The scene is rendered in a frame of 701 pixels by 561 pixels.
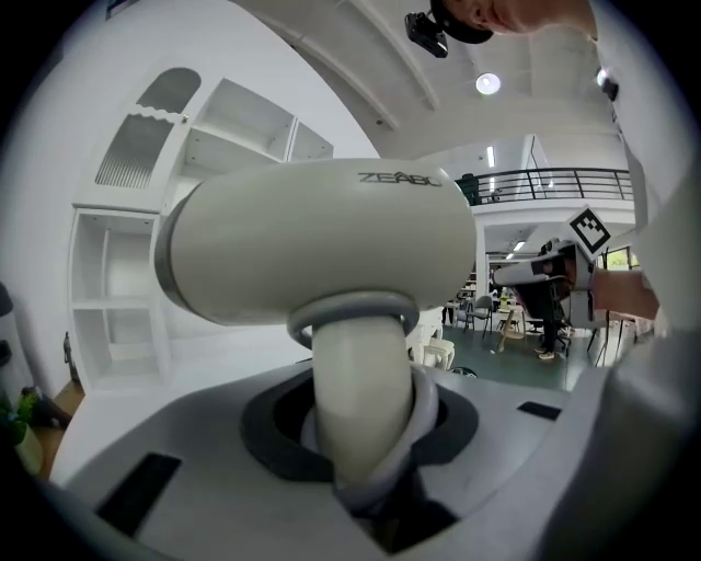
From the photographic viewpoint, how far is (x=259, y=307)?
0.069 m

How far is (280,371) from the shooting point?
0.078 m

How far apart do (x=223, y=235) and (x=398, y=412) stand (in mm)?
105

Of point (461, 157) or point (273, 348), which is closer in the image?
point (273, 348)

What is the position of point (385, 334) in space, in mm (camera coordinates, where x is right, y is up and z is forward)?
(13, -25, 69)

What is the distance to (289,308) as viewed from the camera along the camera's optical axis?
2.80 inches

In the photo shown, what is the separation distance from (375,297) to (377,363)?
0.091ft

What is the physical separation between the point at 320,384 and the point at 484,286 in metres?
4.251

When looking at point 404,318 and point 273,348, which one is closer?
point 404,318

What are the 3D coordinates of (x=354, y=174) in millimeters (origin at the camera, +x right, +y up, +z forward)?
(0, 42, 61)

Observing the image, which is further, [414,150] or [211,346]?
[414,150]

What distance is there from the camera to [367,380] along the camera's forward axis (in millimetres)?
62

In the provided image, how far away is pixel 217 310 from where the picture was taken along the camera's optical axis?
0.069 m

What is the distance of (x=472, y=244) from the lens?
2.56 inches

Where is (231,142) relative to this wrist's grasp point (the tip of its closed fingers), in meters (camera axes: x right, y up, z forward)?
(-0.457, 0.552, 0.313)

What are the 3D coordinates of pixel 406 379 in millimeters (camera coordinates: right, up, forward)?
(24, -47, 67)

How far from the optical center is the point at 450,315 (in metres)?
4.191

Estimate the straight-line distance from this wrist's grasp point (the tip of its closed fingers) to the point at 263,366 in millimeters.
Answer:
625

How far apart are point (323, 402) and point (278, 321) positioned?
46mm

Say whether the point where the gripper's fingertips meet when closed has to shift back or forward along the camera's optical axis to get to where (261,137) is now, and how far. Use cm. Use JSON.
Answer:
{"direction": "forward", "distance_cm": 57.4}

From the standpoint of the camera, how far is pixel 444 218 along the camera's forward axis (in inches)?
2.42

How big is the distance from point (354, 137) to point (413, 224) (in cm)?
189.7

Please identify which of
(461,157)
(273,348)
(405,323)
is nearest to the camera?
(405,323)

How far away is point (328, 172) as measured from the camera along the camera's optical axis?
0.200ft

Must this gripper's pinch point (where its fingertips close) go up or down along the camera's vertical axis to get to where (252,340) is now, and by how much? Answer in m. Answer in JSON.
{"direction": "down", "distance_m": 0.257}

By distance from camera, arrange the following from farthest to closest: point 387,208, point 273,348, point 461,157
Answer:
point 461,157, point 273,348, point 387,208

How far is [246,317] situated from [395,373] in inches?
2.98
